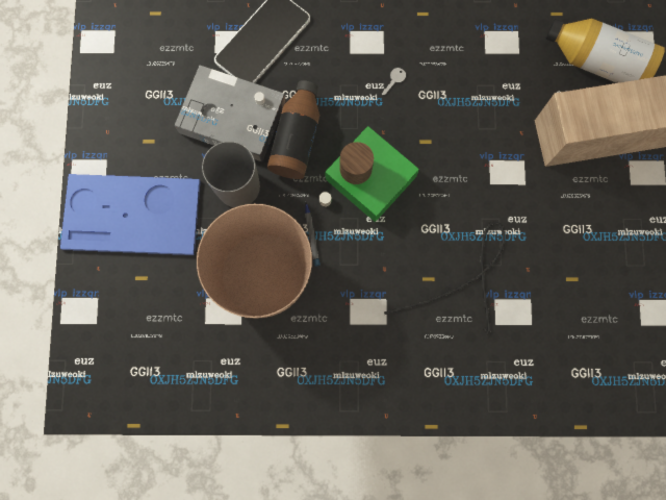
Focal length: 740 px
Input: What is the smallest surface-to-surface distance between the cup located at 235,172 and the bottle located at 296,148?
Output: 15 millimeters
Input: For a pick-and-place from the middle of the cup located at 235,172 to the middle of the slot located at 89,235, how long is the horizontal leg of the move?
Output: 218 millimeters
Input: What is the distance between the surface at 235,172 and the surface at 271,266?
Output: 145 millimeters
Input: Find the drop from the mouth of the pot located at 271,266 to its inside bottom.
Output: 116 millimeters
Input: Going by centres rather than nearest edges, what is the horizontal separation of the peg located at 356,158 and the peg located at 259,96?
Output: 169 millimeters
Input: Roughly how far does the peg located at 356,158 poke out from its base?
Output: 48 millimeters
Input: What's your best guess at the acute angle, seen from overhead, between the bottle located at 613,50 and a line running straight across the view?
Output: 24 deg
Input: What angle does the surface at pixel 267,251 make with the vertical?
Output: 90 deg
